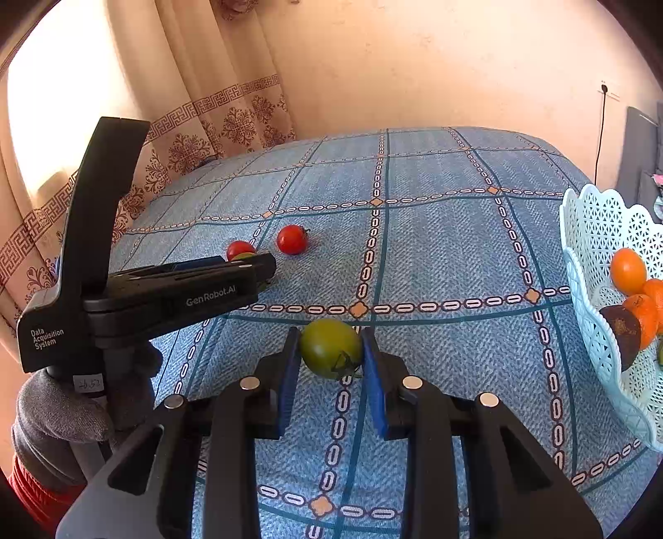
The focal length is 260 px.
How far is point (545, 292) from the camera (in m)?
0.13
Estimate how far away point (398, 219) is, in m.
0.22
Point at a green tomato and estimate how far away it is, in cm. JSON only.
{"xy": [330, 347], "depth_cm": 10.4}
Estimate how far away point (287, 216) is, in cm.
27.3
